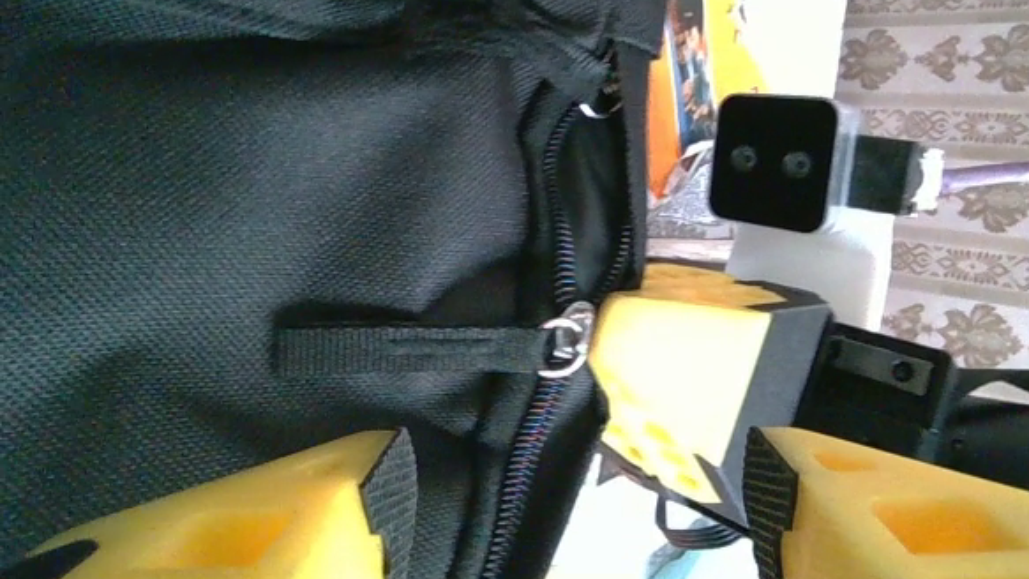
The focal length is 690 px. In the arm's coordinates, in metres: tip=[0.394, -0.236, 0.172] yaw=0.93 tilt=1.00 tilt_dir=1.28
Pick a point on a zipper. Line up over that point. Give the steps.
Zipper: pixel (570, 329)
Where the gripper would land: (346, 379)
Error right in the image ≈ 0.037 m
Error up in the image ≈ 0.003 m
Image right, in the arm's axes = (cos(yaw), sin(yaw)) = (cos(0.93), sin(0.93)) = (0.598, 0.802)
Image up, in the arm's axes = (-sin(yaw), cos(yaw)) = (-0.802, 0.598)
Move = error right × image right + error up × image up = 0.037 × (0.598, 0.802) + 0.003 × (-0.802, 0.598) = (0.020, 0.031) m
Target = tip + move = (0.394, -0.236) + (0.020, 0.031) = (0.414, -0.205) m
Distance to move = √(0.020² + 0.031²) = 0.037 m
Lined up before moving (within 0.02 m)? 0.037 ≥ 0.02, so no
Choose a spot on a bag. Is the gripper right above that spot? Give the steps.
Bag: pixel (330, 29)
Where the gripper would land: (346, 379)
Error right in the image ≈ 0.005 m (measured parallel to the ground, though from here the point appears left of the landing spot)
Error up in the image ≈ 0.061 m
Image right, in the arm's axes = (cos(yaw), sin(yaw)) = (cos(0.93), sin(0.93)) = (0.598, 0.802)
Image up, in the arm's axes = (-sin(yaw), cos(yaw)) = (-0.802, 0.598)
Move = error right × image right + error up × image up = 0.005 × (0.598, 0.802) + 0.061 × (-0.802, 0.598) = (-0.046, 0.040) m
Target = tip + move = (0.394, -0.236) + (-0.046, 0.040) = (0.348, -0.196) m
Distance to move = √((-0.046)² + 0.040²) = 0.061 m
Lined up (within 0.02 m)? 0.061 ≥ 0.02, so no
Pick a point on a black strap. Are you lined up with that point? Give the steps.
Black strap: pixel (343, 348)
Where the gripper would land: (346, 379)
Error right in the image ≈ 0.000 m
Error up in the image ≈ 0.005 m
Image right, in the arm's axes = (cos(yaw), sin(yaw)) = (cos(0.93), sin(0.93)) = (0.598, 0.802)
Image up, in the arm's axes = (-sin(yaw), cos(yaw)) = (-0.802, 0.598)
Move = error right × image right + error up × image up = 0.000 × (0.598, 0.802) + 0.005 × (-0.802, 0.598) = (-0.004, 0.003) m
Target = tip + move = (0.394, -0.236) + (-0.004, 0.003) = (0.390, -0.233) m
Distance to move = √((-0.004)² + 0.003²) = 0.005 m
Lined up (within 0.02 m)? 0.005 < 0.02, so yes
